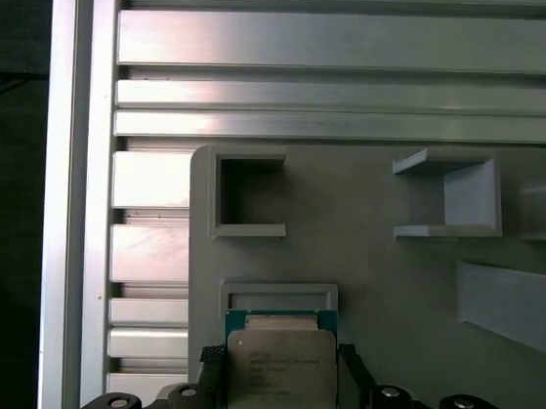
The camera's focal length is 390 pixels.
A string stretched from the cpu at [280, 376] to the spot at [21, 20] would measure 1.309 metres.
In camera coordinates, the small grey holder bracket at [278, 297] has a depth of 0.191 metres.
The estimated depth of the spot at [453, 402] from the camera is 0.112 metres.
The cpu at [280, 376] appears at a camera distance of 0.149 metres.
